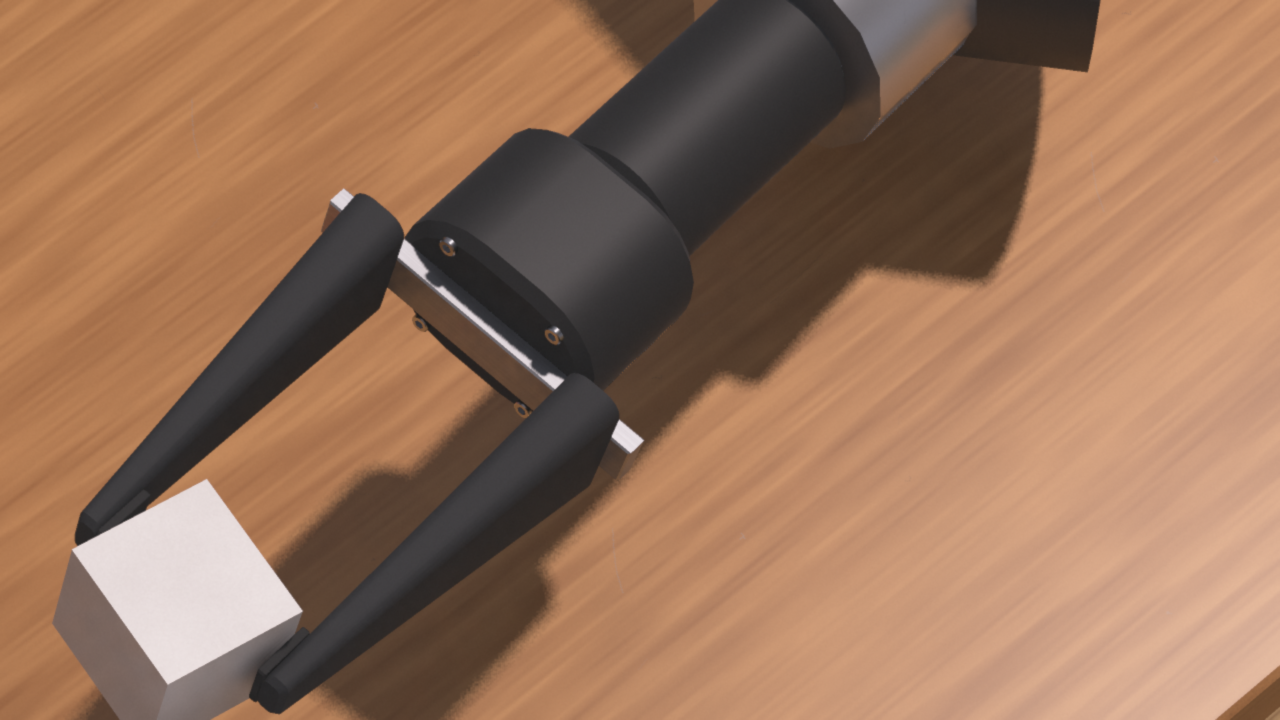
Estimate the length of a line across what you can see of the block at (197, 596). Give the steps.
Real size ≈ 5.2 cm
Endpoints: (88, 674), (260, 553)
Apparent size = √((260 - 88)² + (674 - 553)²) = 210 px
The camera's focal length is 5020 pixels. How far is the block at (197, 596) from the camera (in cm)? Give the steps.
Depth = focal length × real size / apparent size = 5020 × 5.2 / 210 = 124.3 cm
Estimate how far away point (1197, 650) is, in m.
1.322
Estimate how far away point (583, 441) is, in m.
1.201
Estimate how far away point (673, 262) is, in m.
1.233
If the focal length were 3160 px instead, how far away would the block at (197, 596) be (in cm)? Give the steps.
Depth = focal length × real size / apparent size = 3160 × 5.2 / 210 = 78.2 cm
